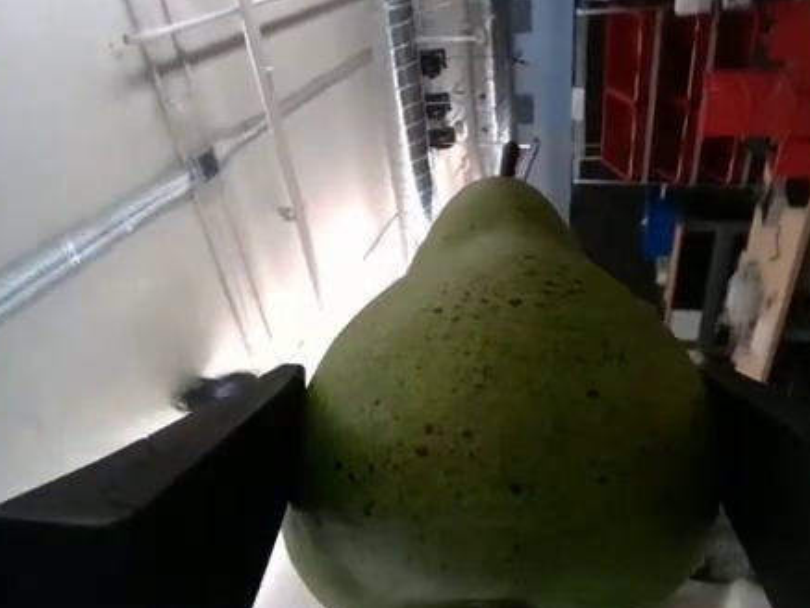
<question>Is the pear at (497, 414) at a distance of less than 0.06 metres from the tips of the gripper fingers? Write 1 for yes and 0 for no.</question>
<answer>1</answer>
